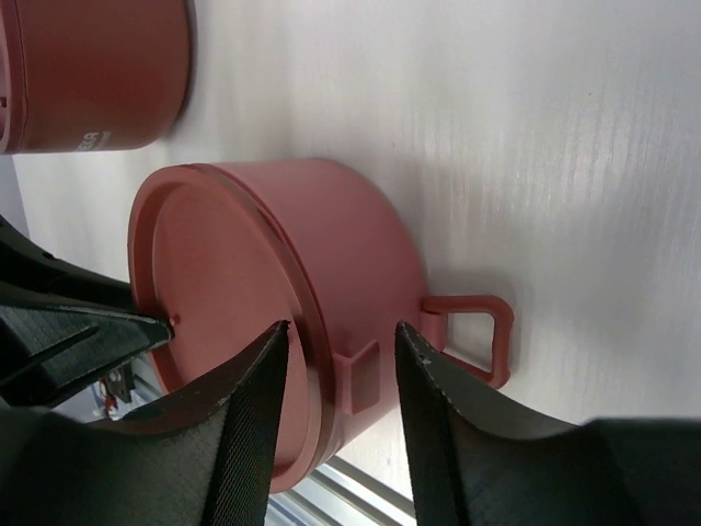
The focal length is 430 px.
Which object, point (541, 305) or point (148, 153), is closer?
point (541, 305)

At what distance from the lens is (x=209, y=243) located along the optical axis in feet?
0.608

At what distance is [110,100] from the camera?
0.245 meters

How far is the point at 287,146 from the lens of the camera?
22.6 cm

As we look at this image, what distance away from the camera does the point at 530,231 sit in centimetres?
15.2

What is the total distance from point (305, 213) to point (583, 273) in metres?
0.097

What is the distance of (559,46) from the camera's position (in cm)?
13.3

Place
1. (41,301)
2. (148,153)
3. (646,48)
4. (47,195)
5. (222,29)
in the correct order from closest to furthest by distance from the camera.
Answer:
(646,48), (41,301), (222,29), (148,153), (47,195)

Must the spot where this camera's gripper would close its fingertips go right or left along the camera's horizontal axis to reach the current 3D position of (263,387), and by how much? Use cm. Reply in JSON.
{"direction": "left", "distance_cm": 1.8}

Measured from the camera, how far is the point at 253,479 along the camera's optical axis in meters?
0.094

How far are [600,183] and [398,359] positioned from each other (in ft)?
0.279

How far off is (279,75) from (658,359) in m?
0.203

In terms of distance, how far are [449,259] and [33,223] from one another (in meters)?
0.695

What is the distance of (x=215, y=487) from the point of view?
0.068m

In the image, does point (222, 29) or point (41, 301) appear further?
point (222, 29)

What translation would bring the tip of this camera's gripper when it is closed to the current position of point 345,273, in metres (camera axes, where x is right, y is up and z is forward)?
(0.002, 0.018, 0.001)

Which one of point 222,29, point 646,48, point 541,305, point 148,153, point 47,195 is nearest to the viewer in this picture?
point 646,48

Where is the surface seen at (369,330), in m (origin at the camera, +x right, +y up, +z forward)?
(0.007, -0.023, 0.154)

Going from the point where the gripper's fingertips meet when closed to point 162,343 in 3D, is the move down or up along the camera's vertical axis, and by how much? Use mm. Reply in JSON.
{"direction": "down", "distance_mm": 21}

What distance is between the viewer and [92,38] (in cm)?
22.0

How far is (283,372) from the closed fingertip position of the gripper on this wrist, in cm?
2.6

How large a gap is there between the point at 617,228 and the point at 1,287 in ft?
0.852

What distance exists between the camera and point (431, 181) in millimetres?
174

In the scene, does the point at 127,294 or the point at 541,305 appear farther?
the point at 127,294

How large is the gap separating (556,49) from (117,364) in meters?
0.242

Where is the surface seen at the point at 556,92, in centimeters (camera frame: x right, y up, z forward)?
(6.6, 5.6, 13.6)

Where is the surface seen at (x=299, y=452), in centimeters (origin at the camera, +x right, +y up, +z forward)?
(-2.0, -7.1, 16.5)
